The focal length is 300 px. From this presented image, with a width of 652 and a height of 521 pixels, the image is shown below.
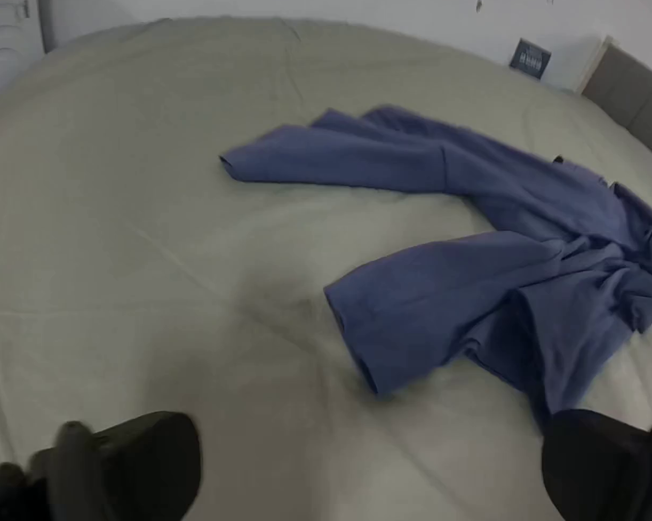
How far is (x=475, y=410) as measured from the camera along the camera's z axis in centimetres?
15.3

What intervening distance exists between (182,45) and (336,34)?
407 mm

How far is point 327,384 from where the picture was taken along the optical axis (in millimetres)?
161

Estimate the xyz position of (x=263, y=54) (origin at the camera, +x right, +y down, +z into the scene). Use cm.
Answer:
(-13.3, -39.2, 49.3)

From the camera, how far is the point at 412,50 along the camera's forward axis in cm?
66.1

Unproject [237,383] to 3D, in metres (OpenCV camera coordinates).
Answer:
(-0.051, 0.068, 0.157)

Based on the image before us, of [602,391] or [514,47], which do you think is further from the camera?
[514,47]

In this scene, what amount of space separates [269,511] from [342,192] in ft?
0.78

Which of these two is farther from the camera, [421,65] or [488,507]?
[421,65]

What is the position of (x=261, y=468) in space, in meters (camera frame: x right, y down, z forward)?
(-0.037, 0.105, 0.130)

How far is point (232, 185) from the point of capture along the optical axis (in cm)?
25.3

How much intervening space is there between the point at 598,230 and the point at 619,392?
182 millimetres

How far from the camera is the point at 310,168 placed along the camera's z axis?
256 mm

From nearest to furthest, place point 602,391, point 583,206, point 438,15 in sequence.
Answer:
point 602,391 < point 583,206 < point 438,15

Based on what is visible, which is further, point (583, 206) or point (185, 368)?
point (583, 206)

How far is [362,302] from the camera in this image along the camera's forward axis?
0.19 metres

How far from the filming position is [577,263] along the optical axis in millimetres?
222

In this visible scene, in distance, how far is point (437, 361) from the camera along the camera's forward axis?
0.16 m

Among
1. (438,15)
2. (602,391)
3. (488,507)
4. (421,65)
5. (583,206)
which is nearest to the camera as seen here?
(488,507)

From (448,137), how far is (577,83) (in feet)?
3.98

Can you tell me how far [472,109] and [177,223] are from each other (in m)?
0.48

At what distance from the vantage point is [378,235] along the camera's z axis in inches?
9.24

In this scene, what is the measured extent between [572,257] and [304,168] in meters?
0.27
